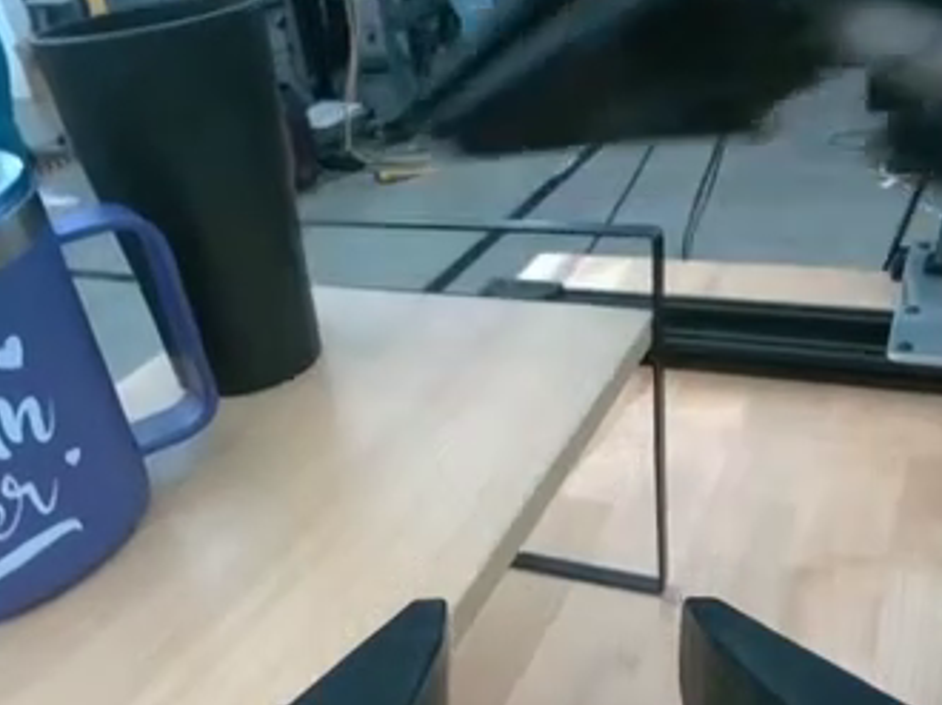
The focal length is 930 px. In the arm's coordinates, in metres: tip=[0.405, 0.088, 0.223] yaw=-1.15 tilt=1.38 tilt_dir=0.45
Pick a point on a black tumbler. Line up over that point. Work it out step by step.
Black tumbler: at (155, 67)
Where the gripper would land: below the picture
Gap right in the picture: about -0.108 m
Gap up in the picture: about 0.222 m
Picture right, in the arm's axes = (cos(yaw), sin(yaw)) = (cos(-1.15), sin(-1.15)) = (0.408, -0.913)
Picture up, in the arm's axes = (-sin(yaw), cos(yaw)) = (0.913, 0.408)
Move = gap right * picture right + gap up * picture up = -0.108 * (0.408, -0.913) + 0.222 * (0.913, 0.408) = (0.159, 0.189) m
Goal = tip + move = (0.405, 0.088) + (0.159, 0.189) = (0.564, 0.277) m
Distance to move = sqrt(0.159^2 + 0.189^2) = 0.247 m
Lined up to begin with (within 0.02 m)? 0.247 >= 0.02, so no
